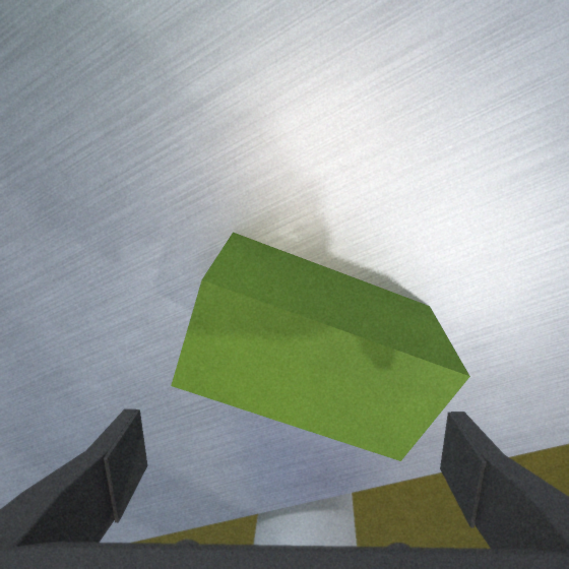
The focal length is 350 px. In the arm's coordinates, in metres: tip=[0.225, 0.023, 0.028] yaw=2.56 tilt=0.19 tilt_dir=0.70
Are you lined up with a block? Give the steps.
Block: at (317, 350)
Spot straight below the gripper: (297, 366)
Error right in the image ≈ 0.008 m
Error up in the image ≈ 0.009 m
Image right, in the arm's axes = (cos(yaw), sin(yaw)) = (cos(2.56), sin(2.56)) = (-0.836, 0.549)
Image up, in the arm's axes = (-sin(yaw), cos(yaw)) = (-0.549, -0.836)
Move = error right · image right + error up · image up = 0.008 · (-0.836, 0.549) + 0.009 · (-0.549, -0.836) = (-0.012, -0.003) m
Target = tip + move = (0.225, 0.023) + (-0.012, -0.003) = (0.213, 0.020) m
Distance to move = √((-0.012)² + (-0.003)²) = 0.012 m
Lined up (within 0.02 m)? 0.012 < 0.02, so yes
